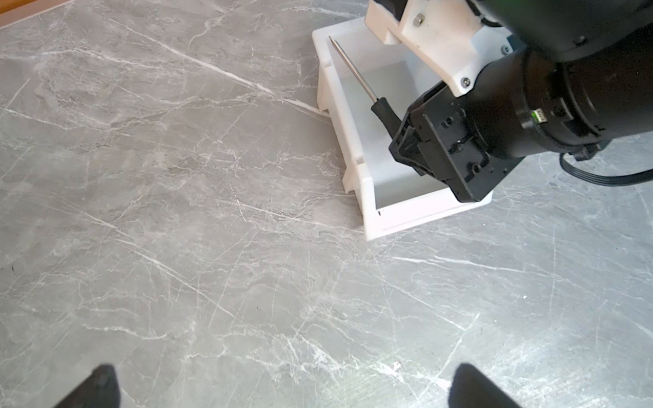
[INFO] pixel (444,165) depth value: 22.2 centimeters.
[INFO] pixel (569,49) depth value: 15.2 centimeters.
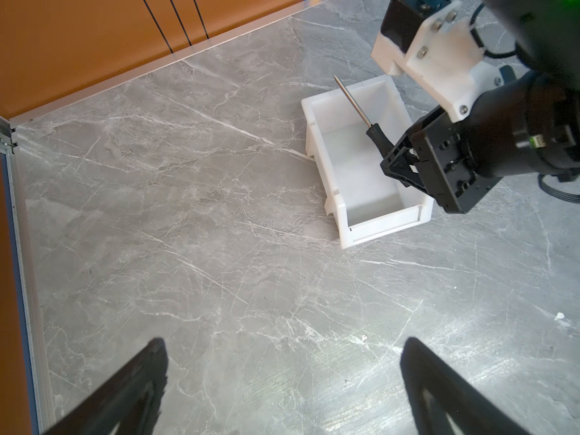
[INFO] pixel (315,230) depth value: 34.9 centimeters.
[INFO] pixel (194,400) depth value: 30.7 centimeters.
